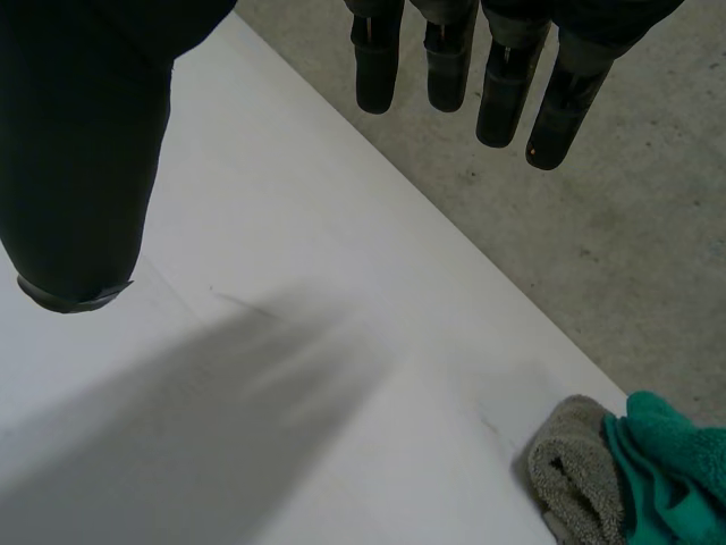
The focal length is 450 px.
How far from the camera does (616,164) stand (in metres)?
0.611

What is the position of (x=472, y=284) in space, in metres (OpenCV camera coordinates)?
(0.144, 0.020, 0.569)

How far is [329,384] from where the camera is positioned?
0.273 m

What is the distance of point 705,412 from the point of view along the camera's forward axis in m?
0.628

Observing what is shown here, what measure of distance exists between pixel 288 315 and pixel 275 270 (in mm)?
40

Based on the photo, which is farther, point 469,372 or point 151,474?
point 469,372

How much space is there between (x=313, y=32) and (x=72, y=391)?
737 millimetres

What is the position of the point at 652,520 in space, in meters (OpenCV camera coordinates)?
(0.173, 0.149, 0.261)

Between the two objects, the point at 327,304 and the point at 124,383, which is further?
the point at 327,304

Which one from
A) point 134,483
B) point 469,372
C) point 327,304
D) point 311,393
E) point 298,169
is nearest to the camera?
point 134,483

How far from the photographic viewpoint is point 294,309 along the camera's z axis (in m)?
0.303

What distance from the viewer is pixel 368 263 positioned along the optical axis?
41.7 centimetres

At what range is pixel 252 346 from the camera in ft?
0.840

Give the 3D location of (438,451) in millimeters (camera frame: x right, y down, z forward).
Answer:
(52, 120, 293)

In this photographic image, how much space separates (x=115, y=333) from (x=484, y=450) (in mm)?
259

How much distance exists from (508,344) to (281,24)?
65.8 centimetres

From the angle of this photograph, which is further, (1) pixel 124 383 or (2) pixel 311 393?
(2) pixel 311 393

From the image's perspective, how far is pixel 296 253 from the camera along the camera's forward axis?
352 mm

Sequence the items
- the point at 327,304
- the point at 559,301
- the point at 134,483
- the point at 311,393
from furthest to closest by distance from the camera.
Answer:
1. the point at 559,301
2. the point at 327,304
3. the point at 311,393
4. the point at 134,483

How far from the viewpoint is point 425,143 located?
2.356 ft

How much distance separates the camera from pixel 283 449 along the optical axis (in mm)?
221

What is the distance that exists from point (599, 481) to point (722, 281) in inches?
17.91

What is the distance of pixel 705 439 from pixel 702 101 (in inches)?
19.11
